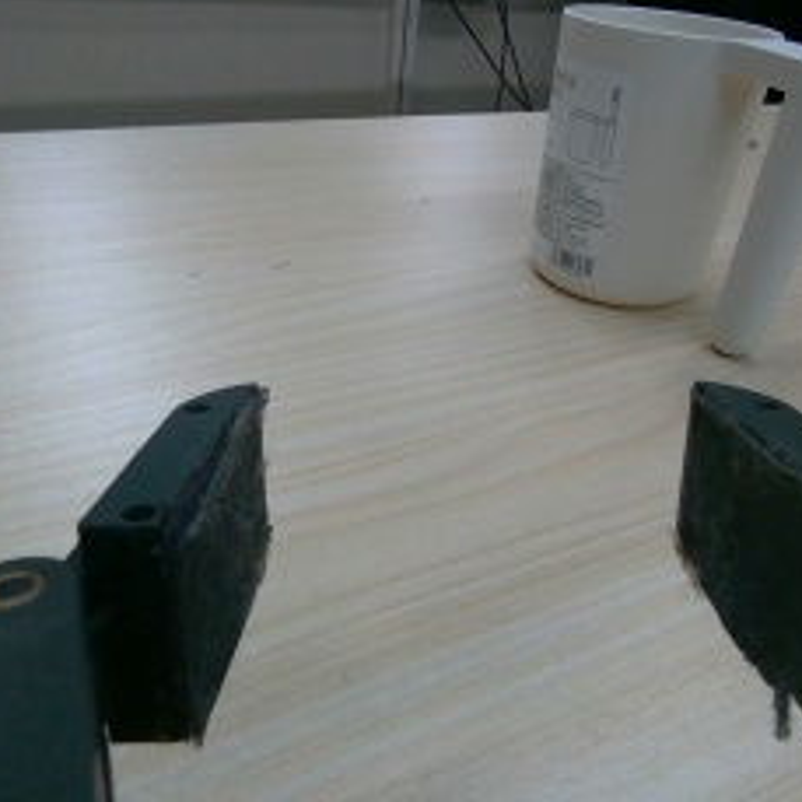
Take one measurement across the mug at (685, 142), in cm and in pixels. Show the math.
Actual size: about 11.2 cm
Opposite edges: (627, 301), (731, 19)
Size in the image = sqrt((731 - 627)^2 + (301 - 19)^2) = 301 px
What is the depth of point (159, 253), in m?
0.283
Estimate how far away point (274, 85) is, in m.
1.467
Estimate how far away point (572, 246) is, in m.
0.273
